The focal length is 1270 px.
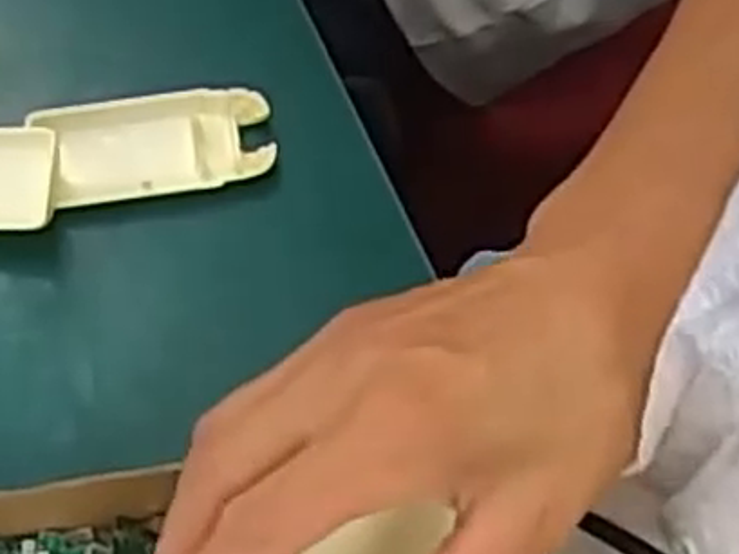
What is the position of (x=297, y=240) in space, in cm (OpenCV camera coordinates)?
(-3.2, -1.6, 55.4)

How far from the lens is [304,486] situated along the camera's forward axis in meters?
0.289

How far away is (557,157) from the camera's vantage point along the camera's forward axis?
88.9 centimetres

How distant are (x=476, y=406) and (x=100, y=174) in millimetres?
292

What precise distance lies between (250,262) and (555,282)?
25.3 cm

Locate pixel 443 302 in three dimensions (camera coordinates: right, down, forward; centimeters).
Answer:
(1.8, 0.6, 31.6)

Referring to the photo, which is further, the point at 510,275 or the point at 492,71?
the point at 492,71

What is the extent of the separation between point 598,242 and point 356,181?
9.68 inches

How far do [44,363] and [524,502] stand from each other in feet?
0.931

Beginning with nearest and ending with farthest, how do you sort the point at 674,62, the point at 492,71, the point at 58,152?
the point at 674,62, the point at 58,152, the point at 492,71

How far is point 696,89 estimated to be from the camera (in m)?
0.337

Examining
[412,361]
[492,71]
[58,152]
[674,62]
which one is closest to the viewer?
[412,361]

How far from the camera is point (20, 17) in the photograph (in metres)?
0.579

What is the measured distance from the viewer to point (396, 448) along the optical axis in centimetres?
28.7

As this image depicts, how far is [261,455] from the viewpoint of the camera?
1.007 ft

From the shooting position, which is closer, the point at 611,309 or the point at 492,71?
the point at 611,309

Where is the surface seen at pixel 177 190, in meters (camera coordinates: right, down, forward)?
(-0.082, -0.037, 0.541)

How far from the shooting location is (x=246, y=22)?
1.886 ft

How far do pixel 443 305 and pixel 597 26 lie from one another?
52.0 cm

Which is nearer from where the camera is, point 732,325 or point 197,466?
point 732,325

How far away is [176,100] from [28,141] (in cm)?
6.9

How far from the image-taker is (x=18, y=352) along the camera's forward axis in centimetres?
52.5

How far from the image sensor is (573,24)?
2.541 ft
